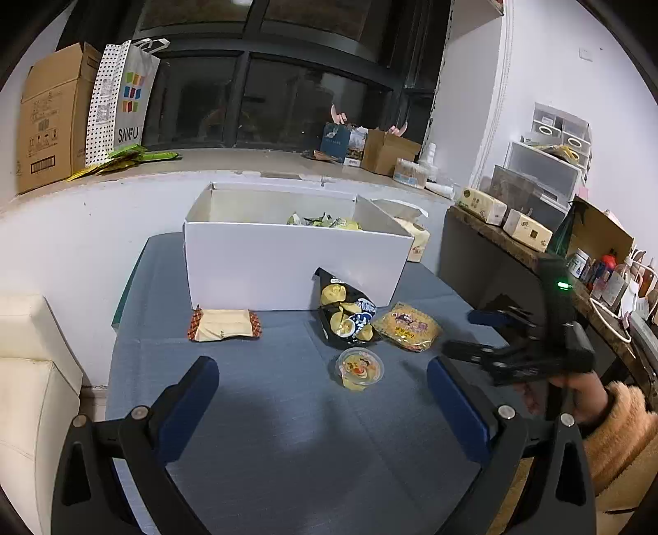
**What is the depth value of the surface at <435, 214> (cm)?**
74.8 cm.

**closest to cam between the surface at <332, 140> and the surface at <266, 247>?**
The surface at <266, 247>.

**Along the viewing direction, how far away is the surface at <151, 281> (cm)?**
32.5 cm.

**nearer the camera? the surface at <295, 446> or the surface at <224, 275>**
The surface at <295, 446>.

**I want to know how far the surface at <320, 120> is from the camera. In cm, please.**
94.6 cm.

